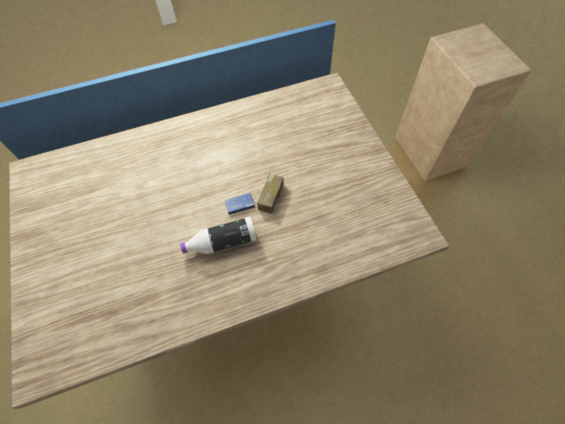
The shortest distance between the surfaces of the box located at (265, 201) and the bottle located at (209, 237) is 5 centimeters.
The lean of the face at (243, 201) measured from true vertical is 90 deg.
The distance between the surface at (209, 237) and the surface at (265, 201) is 20 centimeters.
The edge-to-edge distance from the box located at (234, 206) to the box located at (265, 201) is 1 centimeter.
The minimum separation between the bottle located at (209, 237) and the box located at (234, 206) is 5 centimeters.
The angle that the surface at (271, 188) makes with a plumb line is 90 deg.
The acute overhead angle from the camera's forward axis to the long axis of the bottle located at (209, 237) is 75 deg.
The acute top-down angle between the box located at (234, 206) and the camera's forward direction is 74 deg.
